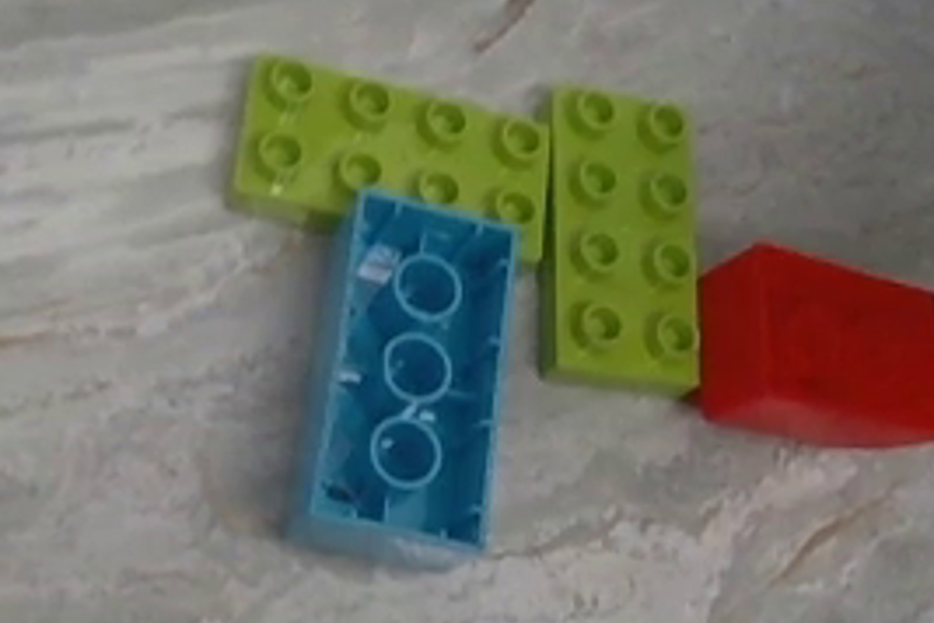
Query: What is the real-world size of the small blue brick at (400,418) at its longest, in m? Use a full sentence.
Result: The maximum extent of the small blue brick at (400,418) is roughly 0.067 meters.
Query: What width must the gripper clear to close on the small blue brick at (400,418), in m? Use a full sentence.
Result: The span of the small blue brick at (400,418) from edge to edge is 0.034 meters.
Query: What distance separates the lime brick at (323,131) from the camera, in m? Use a full sentence.
Result: From where the picture was taken, the lime brick at (323,131) is about 0.271 meters away.
